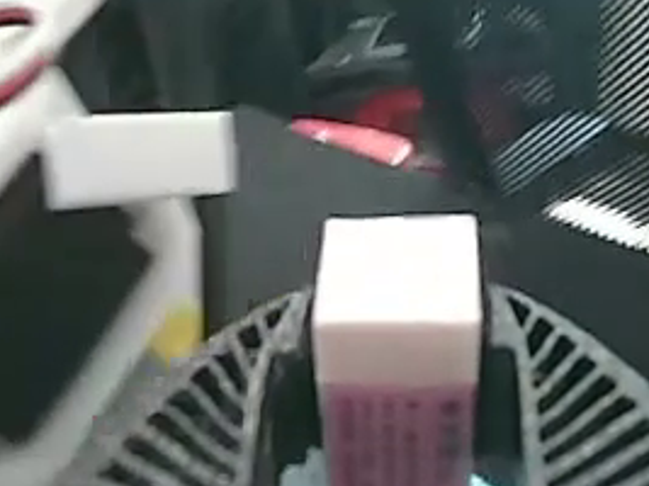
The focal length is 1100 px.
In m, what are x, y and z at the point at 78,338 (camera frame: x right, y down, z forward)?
(-0.033, 0.013, 0.159)

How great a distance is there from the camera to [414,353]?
4.45 inches

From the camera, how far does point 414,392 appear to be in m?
0.115

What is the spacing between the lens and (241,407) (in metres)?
0.107

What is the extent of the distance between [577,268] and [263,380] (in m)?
0.419

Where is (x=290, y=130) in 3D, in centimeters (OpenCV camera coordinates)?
(-2.2, -7.1, 69.6)

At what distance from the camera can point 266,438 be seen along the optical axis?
108 millimetres

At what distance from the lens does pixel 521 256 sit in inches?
20.66

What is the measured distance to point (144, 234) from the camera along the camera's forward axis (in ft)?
0.529

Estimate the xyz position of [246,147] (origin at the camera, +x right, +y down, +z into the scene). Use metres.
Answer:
(-0.047, -0.058, 0.677)

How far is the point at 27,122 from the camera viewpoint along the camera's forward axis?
0.147 m

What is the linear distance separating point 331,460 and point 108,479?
3.0 cm

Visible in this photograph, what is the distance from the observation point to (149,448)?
102 mm

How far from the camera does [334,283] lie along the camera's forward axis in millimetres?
117
